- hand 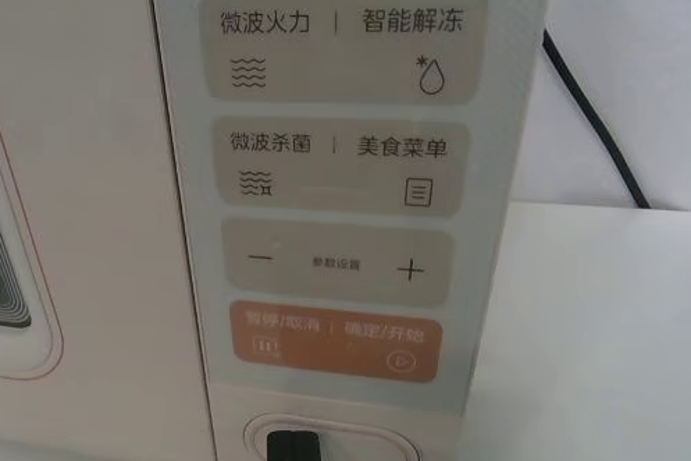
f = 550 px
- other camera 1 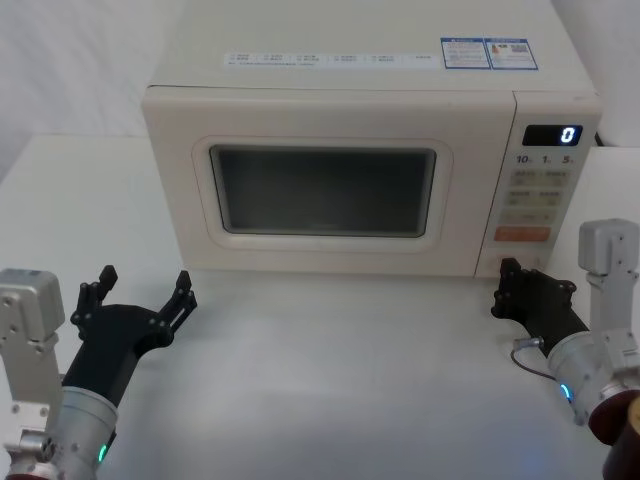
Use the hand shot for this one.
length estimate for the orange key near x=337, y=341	5.9 centimetres.
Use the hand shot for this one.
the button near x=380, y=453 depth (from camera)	17.7 centimetres.
